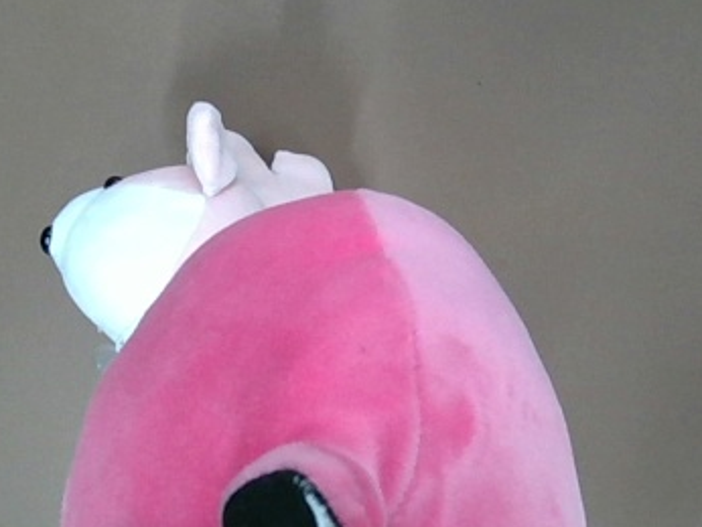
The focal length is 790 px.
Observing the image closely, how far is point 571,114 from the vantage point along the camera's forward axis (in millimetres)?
506

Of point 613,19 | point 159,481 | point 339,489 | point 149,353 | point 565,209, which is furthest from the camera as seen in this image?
point 565,209

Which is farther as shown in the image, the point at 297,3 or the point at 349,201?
the point at 297,3

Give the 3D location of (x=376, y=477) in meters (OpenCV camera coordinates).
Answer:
(0.006, 0.046, 0.169)

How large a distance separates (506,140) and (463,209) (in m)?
0.05

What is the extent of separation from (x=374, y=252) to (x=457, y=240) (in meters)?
0.03

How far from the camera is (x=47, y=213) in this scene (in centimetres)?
53.5

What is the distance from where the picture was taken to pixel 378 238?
20.2 cm

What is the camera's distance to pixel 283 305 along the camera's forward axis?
194 millimetres

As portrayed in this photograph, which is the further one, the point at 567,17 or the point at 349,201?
the point at 567,17

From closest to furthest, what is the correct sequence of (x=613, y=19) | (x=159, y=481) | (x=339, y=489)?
(x=339, y=489) → (x=159, y=481) → (x=613, y=19)

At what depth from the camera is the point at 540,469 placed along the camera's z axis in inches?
7.93

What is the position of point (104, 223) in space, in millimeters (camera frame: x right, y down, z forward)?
(-117, -19, 378)

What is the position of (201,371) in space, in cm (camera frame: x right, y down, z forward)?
(-3.6, 2.6, 18.9)

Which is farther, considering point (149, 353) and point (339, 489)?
point (149, 353)

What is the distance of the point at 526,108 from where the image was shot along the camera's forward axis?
0.51m

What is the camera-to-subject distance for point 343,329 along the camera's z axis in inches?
7.28

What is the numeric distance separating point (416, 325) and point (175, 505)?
0.227 feet

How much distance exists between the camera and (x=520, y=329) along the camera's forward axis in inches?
8.64

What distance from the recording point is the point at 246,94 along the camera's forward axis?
1.666 ft

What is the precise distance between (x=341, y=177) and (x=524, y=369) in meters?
0.33

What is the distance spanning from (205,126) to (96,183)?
0.18 meters
